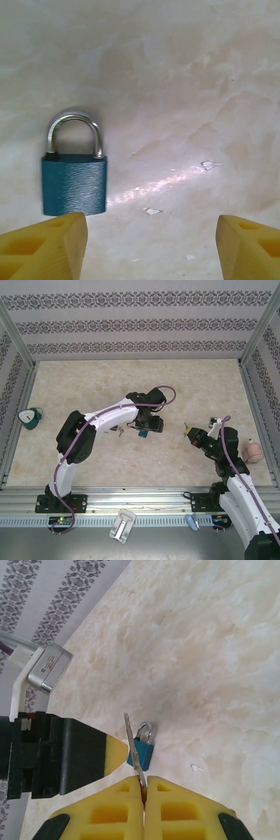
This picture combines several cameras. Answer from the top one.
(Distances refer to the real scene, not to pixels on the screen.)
**How far is the spot at pixel (x=248, y=210) located from the spot at pixel (x=162, y=175)?**
roughly 3.2 in

**Report the depth value at the teal padlock @ (x=74, y=183).**
roughly 5.2 in

**How much distance separates the camera from the spot at pixel (x=248, y=210)?**
roughly 7.0 in

**What distance separates the spot at pixel (x=221, y=193) from the camera?**
roughly 6.6 in

**Check which of the spot at pixel (x=162, y=175) and the spot at pixel (x=139, y=29) is farther from the camera.**
the spot at pixel (x=162, y=175)

